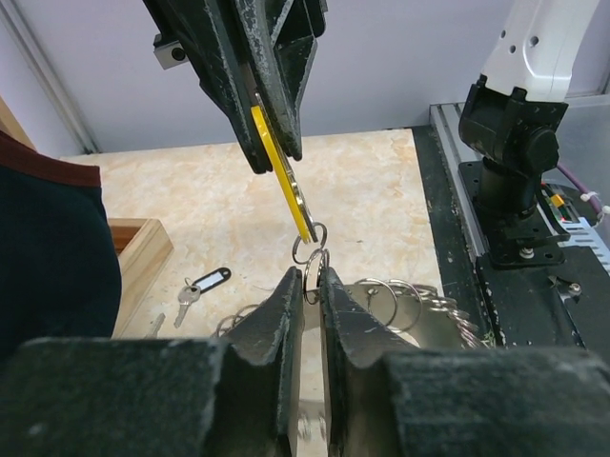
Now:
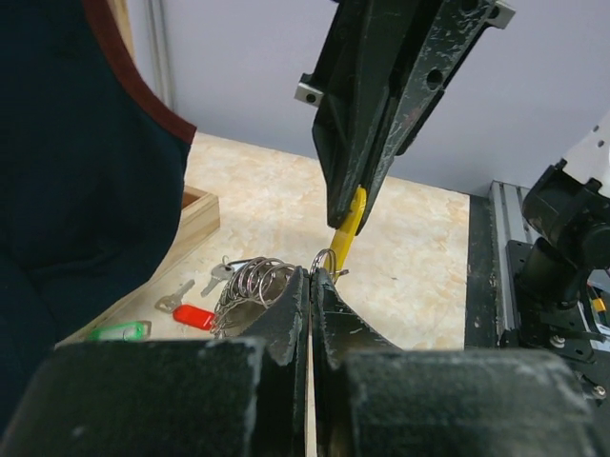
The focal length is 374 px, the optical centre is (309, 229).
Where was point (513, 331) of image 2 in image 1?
[484, 256]
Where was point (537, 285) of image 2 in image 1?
[495, 203]
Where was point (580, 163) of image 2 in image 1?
[500, 74]
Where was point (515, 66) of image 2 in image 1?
out of view
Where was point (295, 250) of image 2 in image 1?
[256, 245]
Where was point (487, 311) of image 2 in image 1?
[457, 242]
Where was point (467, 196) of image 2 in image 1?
[409, 130]
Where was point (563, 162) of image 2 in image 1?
[483, 78]
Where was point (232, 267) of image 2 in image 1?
[197, 286]
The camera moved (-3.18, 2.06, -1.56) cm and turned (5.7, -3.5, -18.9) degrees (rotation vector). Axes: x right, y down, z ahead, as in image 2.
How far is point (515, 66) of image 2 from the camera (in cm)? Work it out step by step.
In image 1: out of view, so can't triangulate
Depth ≈ 60.4 cm
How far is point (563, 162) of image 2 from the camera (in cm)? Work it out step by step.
In image 1: (483, 78)
Lens distortion: small
Without the rotation = (483, 78) rotated by (-5.7, 3.5, 18.9) degrees = (540, 182)
Shift in x = 540 - 563 = -23 px
Pixels from centre = 540 - 309 = 231 px
Depth = (focal length * move right - pixels from centre * move ahead) / shift = (374 * (-3.18) - 231 * (-1.56)) / (-23) = (-1189.32 - (-360.36)) / (-23) = -828.96 / (-23) = 36.0 cm
